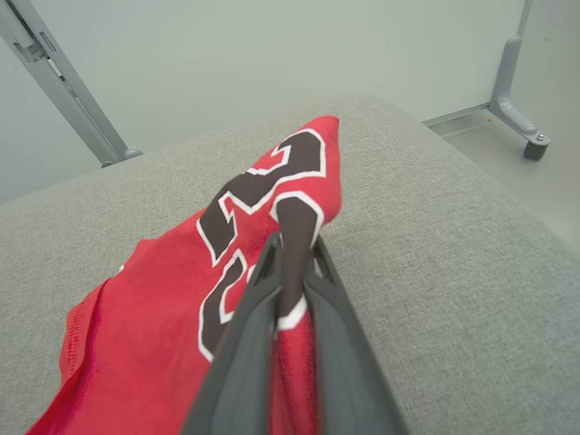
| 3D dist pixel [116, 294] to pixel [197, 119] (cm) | 57.6 |
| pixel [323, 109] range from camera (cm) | 37.1 |
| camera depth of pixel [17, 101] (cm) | 56.1 |
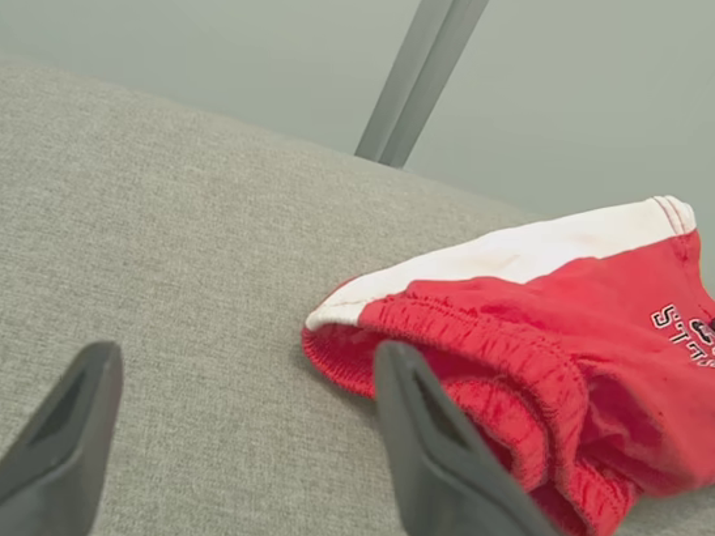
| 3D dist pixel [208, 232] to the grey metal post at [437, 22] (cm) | 51.7 |
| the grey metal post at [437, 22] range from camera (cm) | 72.4 |
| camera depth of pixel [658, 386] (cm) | 21.9 |
